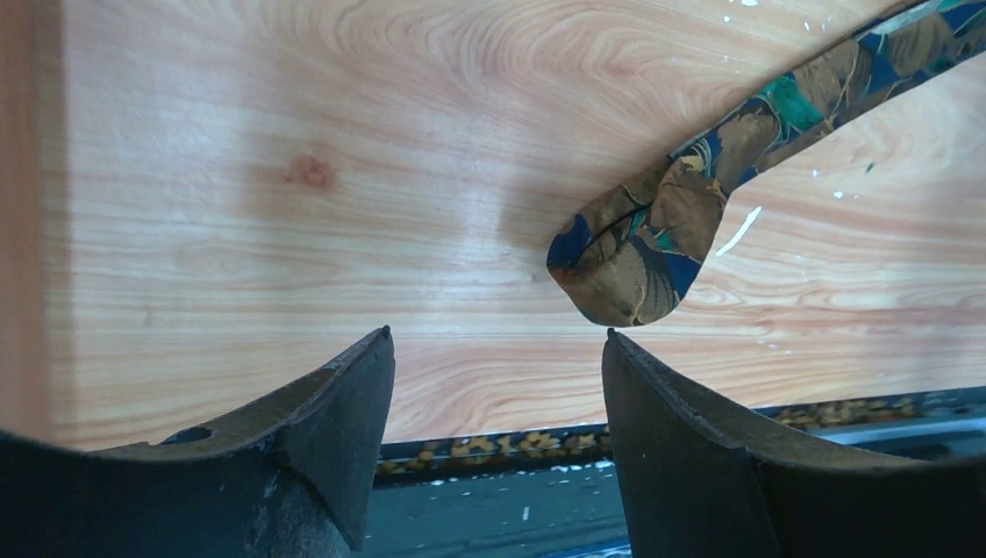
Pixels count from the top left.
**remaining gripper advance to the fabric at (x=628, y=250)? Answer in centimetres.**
4.4

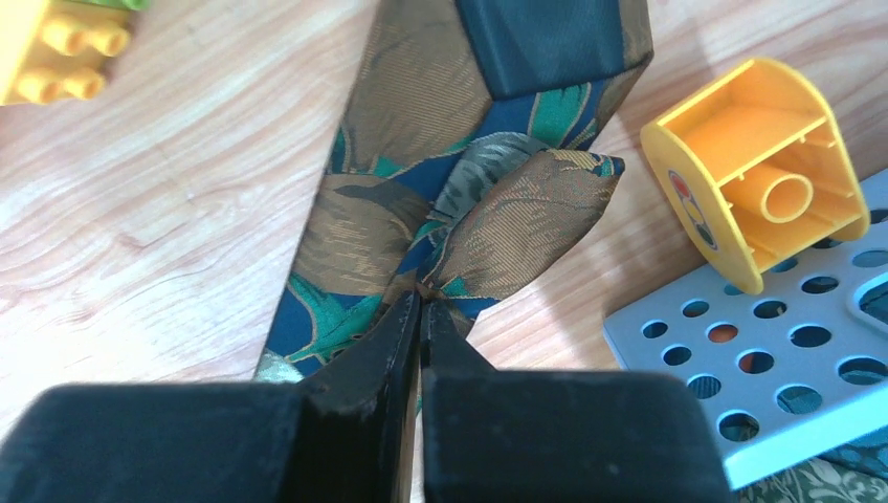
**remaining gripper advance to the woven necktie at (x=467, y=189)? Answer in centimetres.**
3.0

